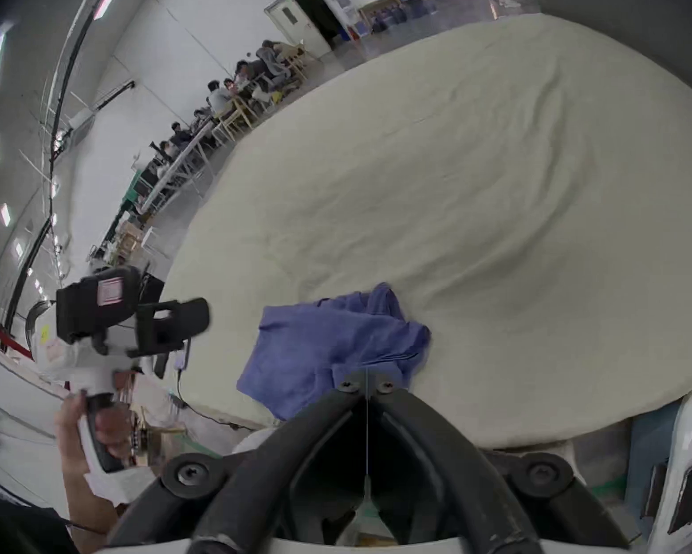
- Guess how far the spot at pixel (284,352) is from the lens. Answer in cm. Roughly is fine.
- Roughly 34 cm from the viewpoint.
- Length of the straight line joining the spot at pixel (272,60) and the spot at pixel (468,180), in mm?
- ~4945 mm
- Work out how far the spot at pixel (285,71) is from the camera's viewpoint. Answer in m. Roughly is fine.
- I'd estimate 3.47 m.
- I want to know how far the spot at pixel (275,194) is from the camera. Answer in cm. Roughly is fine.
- Maybe 65 cm.
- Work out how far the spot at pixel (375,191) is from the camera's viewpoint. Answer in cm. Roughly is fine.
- Looks like 44 cm.
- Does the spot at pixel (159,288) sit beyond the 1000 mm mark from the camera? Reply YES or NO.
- YES
